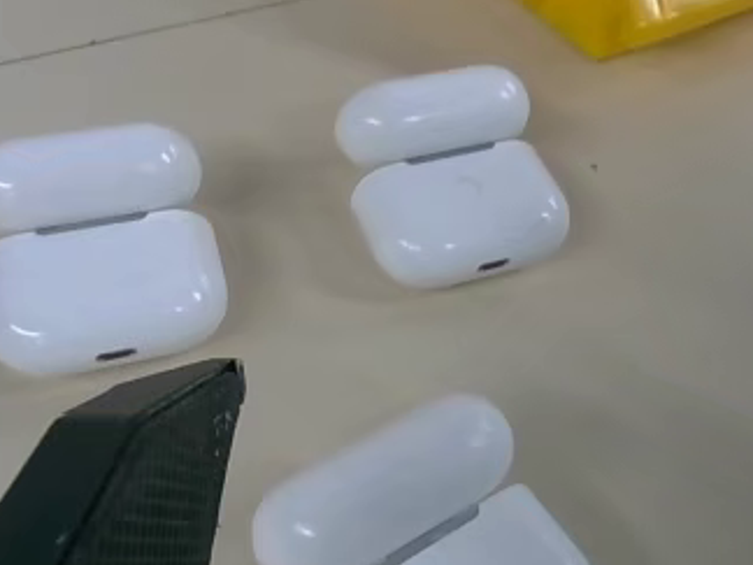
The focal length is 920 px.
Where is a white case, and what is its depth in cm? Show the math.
Pixel: (463, 205)
Edges: (352, 199), (536, 155)
Span in pixels = √((536 − 352)² + (199 − 155)²) = 189 px
Physical span ≈ 4.9 cm
Distance = focal length × physical span / span in pixels = 920 × 4.9 / 189 = 23.9 cm
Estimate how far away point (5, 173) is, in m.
0.210
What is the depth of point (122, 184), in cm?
21.4
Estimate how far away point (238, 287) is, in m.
0.229
